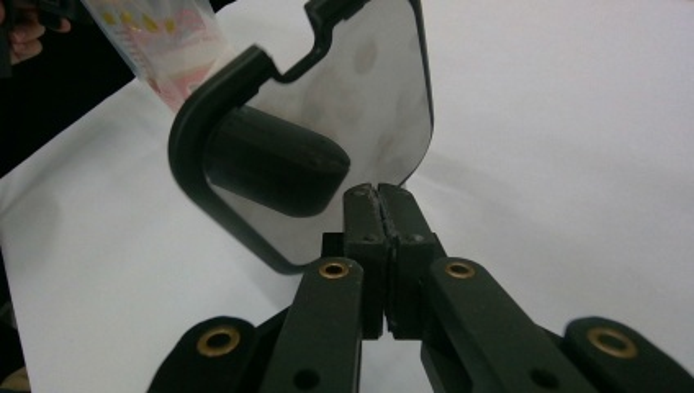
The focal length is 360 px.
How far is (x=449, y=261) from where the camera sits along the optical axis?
0.07 meters

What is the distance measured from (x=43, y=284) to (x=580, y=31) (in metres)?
0.49

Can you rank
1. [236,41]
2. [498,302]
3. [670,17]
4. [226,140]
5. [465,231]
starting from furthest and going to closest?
[236,41] > [670,17] > [465,231] > [226,140] > [498,302]

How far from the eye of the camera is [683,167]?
18.7cm

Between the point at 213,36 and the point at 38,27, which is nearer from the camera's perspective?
the point at 213,36

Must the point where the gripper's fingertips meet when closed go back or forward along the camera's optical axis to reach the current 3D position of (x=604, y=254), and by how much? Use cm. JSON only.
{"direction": "forward", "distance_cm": 6.3}

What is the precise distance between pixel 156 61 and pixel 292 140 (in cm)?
22.9

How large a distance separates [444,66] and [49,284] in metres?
0.39

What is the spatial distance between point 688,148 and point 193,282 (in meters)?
0.31

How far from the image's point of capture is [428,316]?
0.07 m

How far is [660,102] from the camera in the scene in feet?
0.70

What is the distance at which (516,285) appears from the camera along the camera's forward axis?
0.595 ft

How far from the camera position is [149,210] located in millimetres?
315

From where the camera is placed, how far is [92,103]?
489 mm

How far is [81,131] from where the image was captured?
443mm

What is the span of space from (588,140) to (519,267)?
9.5 centimetres

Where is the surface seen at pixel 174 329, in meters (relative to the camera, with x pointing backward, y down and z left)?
(-0.235, 0.089, 0.114)

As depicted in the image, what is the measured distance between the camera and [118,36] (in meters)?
0.27

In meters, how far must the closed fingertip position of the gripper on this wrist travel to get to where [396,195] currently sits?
0.01

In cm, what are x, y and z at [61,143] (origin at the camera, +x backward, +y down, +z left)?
(-44.1, -6.6, 35.6)

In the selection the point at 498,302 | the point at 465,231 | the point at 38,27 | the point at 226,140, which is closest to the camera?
the point at 498,302

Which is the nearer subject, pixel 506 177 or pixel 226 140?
pixel 226 140

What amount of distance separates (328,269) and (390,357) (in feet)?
0.43

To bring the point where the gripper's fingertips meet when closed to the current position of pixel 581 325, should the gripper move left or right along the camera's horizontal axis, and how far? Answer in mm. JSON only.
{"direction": "right", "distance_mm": 29}

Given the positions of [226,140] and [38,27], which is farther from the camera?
[38,27]

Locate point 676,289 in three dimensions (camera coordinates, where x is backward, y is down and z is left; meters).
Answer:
(-0.158, 0.042, -0.148)

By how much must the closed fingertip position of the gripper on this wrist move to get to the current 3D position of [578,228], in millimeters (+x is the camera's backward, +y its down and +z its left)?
(-75, 11, -114)
